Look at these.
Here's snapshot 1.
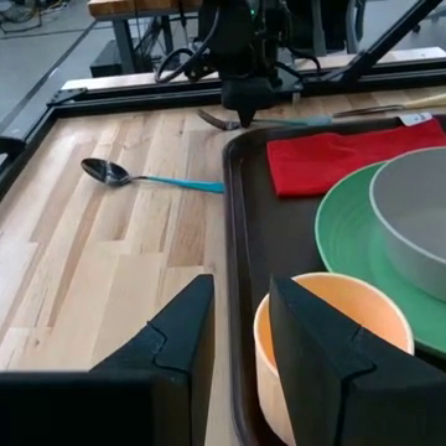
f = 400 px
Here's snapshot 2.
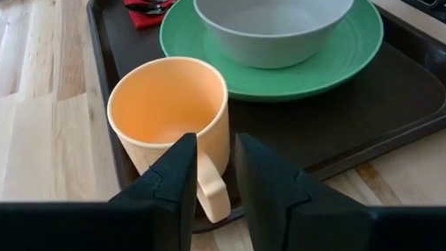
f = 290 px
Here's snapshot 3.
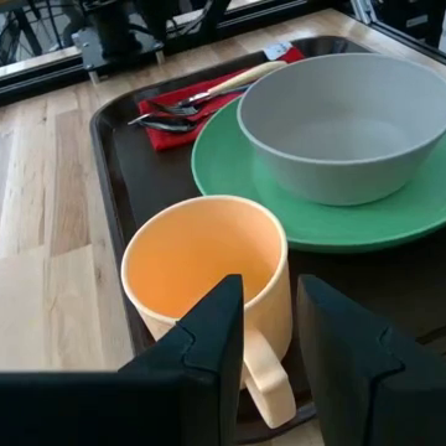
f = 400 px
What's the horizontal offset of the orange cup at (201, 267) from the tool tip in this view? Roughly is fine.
4 cm to the left.
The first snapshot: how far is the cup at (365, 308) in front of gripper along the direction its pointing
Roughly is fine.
12 cm.
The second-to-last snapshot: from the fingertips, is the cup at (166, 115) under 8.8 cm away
No.
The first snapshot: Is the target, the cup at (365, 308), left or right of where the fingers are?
Right.
